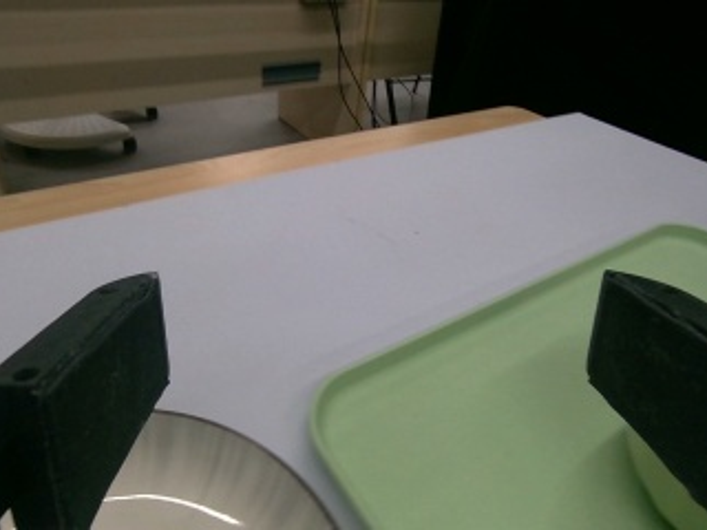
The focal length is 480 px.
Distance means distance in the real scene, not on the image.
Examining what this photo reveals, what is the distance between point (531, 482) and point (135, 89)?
52.80 inches

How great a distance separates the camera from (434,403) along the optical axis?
24.6 cm

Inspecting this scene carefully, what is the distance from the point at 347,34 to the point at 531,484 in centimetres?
152.0

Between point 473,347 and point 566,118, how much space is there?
0.49 meters

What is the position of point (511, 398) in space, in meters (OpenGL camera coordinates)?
(0.082, -0.069, -0.254)

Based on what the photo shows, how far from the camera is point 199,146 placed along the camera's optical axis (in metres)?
1.79

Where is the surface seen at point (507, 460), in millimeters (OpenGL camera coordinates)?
(70, -90, -225)

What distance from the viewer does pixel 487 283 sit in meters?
0.34

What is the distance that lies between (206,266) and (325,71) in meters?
1.36

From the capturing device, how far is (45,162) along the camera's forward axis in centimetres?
156.8

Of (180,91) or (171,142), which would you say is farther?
(171,142)

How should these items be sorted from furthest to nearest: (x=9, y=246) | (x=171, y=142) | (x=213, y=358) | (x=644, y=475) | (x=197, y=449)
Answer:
(x=171, y=142) > (x=9, y=246) > (x=213, y=358) > (x=644, y=475) > (x=197, y=449)

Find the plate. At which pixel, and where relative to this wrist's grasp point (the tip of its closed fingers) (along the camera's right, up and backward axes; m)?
(188, 486), offset (-0.068, -0.081, -0.072)

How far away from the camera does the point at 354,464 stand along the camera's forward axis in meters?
0.21

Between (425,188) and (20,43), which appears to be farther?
(20,43)

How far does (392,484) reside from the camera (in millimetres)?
208

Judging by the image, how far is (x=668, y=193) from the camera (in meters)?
0.49

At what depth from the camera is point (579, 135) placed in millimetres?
595
